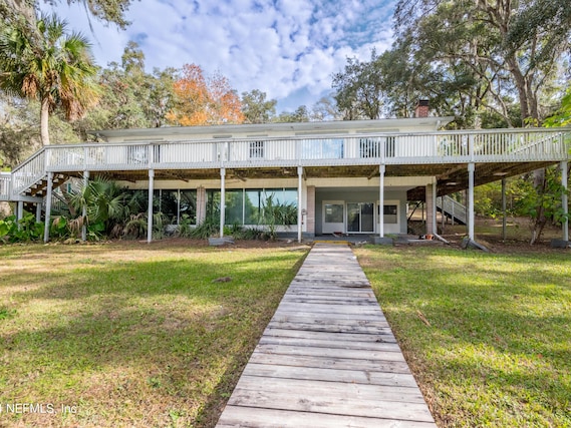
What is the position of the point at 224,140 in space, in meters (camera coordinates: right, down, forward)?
(-2.42, -2.91, 10.31)

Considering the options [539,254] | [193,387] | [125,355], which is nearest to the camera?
[193,387]

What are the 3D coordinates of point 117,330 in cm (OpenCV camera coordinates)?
(-195, 135, 303)

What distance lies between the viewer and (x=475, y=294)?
4.23 m

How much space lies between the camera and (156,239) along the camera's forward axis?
11354 mm

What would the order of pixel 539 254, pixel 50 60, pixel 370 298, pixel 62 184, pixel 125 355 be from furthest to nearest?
1. pixel 62 184
2. pixel 50 60
3. pixel 539 254
4. pixel 370 298
5. pixel 125 355

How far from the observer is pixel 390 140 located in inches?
395

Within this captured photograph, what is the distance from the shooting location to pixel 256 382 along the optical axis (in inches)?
77.1

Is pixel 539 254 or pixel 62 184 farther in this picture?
pixel 62 184

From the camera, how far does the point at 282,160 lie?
10.2 meters

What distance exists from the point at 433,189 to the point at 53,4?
15.6 metres

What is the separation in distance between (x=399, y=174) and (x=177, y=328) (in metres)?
11.5

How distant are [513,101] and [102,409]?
94.6ft

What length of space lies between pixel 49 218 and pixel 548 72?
25.8 meters

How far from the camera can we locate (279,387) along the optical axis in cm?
190

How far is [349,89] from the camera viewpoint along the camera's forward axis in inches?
889

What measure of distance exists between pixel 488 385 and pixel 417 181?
36.9 ft

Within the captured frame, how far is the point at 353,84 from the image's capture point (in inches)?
882

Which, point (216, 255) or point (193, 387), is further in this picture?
point (216, 255)

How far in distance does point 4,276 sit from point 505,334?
28.7ft

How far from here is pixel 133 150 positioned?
440 inches

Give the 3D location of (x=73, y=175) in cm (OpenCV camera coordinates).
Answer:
(-956, -173, 1180)

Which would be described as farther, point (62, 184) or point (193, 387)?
point (62, 184)
